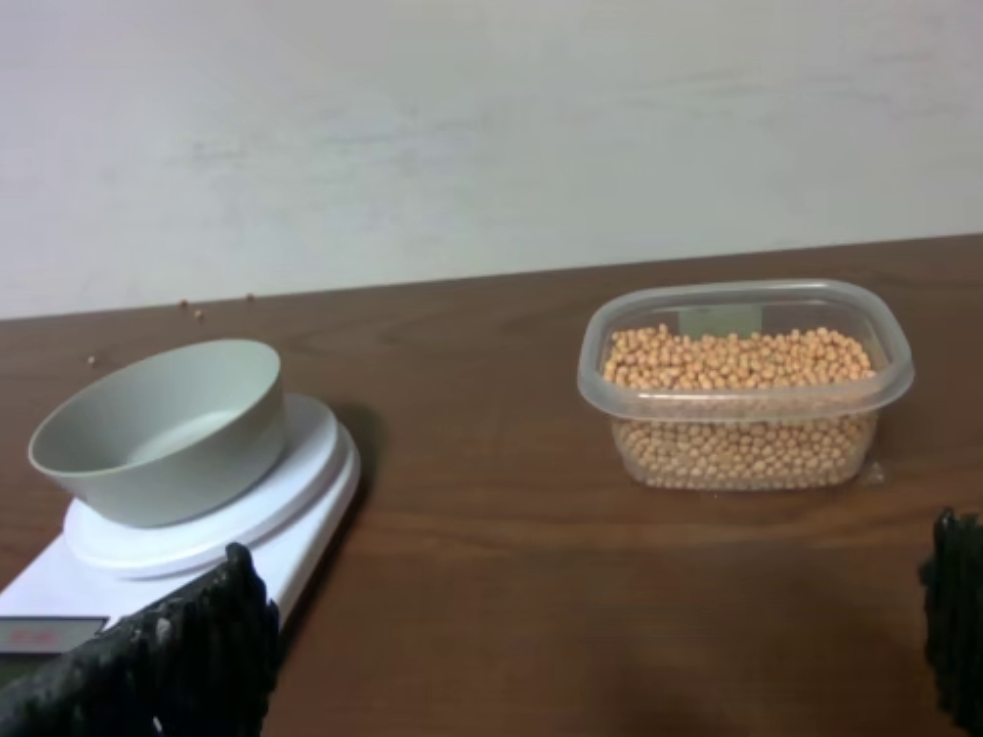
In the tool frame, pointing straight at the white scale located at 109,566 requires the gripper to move down.
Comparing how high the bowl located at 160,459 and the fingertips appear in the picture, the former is higher.
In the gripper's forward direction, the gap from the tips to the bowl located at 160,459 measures 17.4 centimeters.
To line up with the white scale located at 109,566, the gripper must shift left.
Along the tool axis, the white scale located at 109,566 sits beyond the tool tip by 16.9 centimeters.
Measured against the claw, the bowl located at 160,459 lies left.
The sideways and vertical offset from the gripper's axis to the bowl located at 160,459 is 18.6 centimeters left and 8.8 centimeters down.
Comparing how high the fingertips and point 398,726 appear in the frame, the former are higher.
